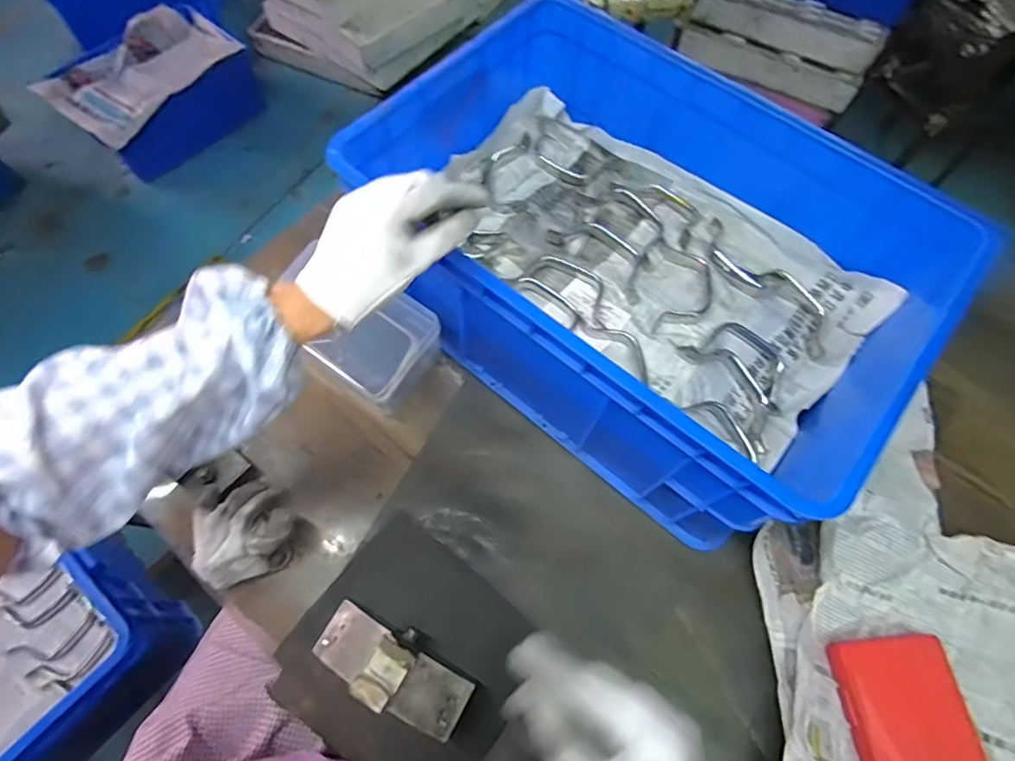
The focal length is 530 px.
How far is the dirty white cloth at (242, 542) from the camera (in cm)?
51.3
